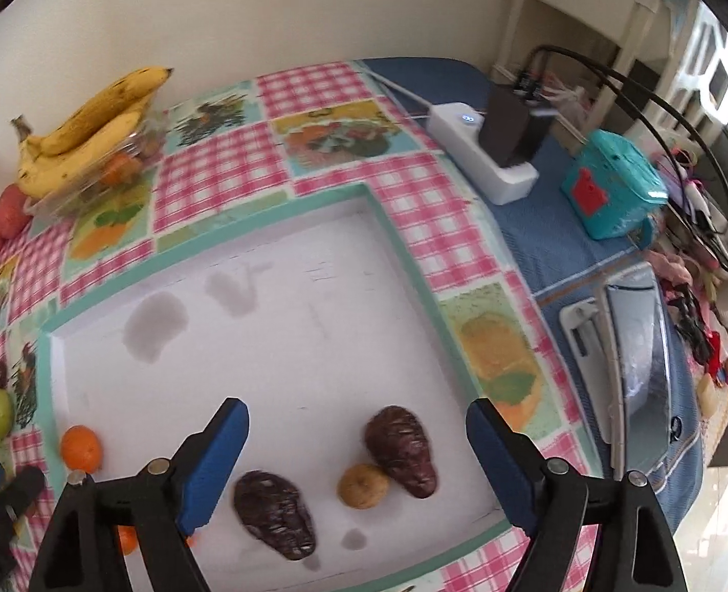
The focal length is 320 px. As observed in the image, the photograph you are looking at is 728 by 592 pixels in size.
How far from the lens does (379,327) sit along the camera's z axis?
0.638 ft

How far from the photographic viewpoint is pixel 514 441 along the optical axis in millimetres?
78

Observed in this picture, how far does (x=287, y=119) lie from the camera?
0.291 m

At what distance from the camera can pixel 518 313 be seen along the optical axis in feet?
0.679

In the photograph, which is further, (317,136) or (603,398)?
(317,136)

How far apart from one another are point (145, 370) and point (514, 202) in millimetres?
326

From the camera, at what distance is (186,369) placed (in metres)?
0.178

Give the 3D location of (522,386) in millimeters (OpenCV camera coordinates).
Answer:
(107, 59, 185)

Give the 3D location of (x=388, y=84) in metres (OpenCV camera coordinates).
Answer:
(0.031, -0.259, 0.321)

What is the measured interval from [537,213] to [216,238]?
26.5 centimetres

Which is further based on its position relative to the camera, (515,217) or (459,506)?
(515,217)

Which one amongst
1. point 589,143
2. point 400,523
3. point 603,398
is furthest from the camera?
point 589,143

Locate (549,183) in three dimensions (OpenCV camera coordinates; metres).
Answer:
(0.192, -0.120, 0.271)

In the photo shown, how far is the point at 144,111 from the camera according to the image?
22.7 centimetres

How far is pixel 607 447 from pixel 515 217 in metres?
0.203

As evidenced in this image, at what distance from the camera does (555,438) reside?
169 millimetres

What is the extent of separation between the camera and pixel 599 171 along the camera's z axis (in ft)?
0.676

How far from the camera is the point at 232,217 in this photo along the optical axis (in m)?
0.223

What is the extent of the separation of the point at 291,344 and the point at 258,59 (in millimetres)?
387

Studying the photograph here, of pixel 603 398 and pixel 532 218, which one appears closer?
pixel 603 398

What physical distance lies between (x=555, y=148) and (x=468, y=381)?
32.5 cm

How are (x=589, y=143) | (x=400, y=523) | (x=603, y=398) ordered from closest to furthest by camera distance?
(x=400, y=523) < (x=603, y=398) < (x=589, y=143)

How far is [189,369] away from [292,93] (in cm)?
32.4
